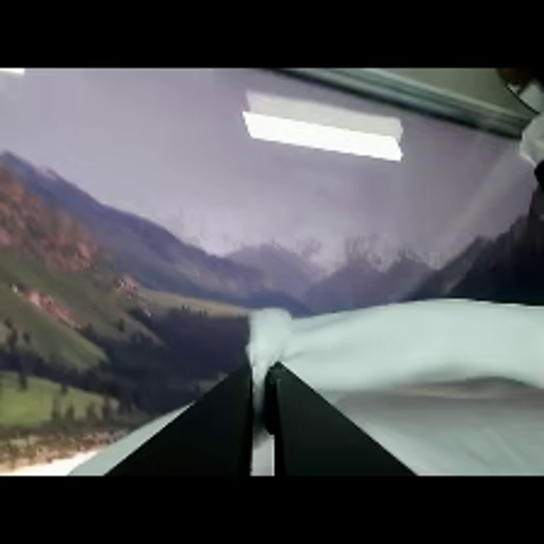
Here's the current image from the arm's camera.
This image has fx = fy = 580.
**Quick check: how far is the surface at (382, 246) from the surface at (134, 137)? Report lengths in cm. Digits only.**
38.4

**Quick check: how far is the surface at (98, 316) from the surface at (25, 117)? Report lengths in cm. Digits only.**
25.6

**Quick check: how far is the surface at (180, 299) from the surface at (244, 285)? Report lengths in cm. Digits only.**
8.7

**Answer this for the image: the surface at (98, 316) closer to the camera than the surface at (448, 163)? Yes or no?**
yes

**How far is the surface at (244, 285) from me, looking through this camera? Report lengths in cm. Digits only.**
72.7

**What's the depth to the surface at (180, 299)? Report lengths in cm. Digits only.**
68.3

